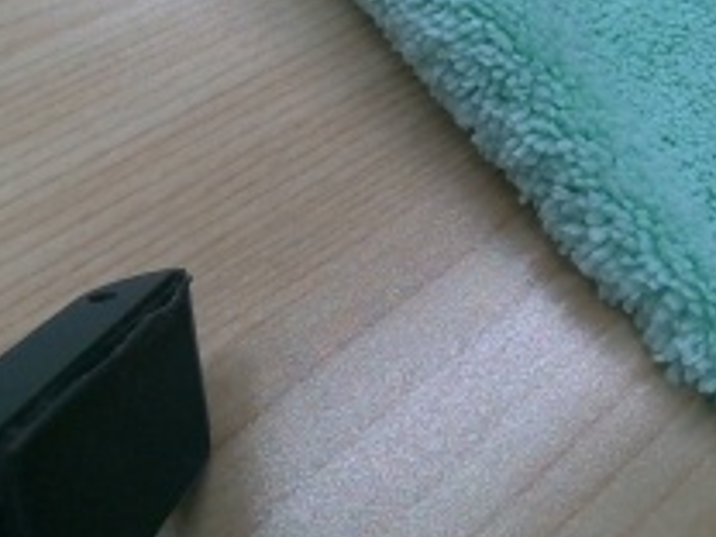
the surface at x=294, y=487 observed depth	3.8 inches
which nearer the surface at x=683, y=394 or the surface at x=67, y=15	the surface at x=683, y=394
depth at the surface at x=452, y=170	4.6 inches
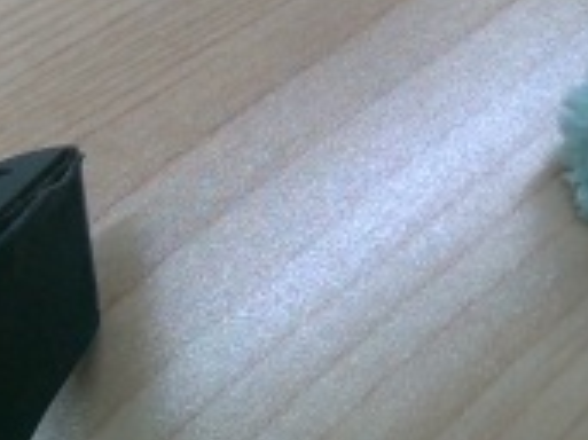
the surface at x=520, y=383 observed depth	3.8 inches
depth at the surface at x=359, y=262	4.1 inches
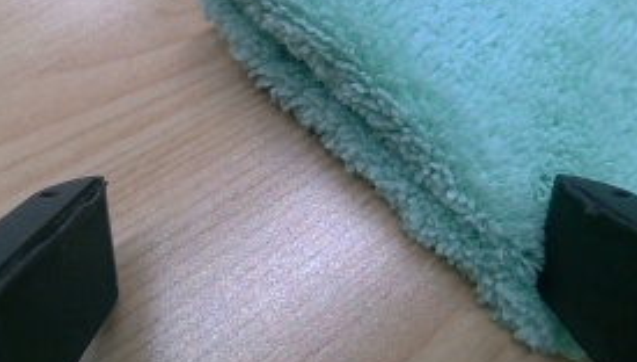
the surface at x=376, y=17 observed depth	3.9 inches
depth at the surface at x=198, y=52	5.1 inches
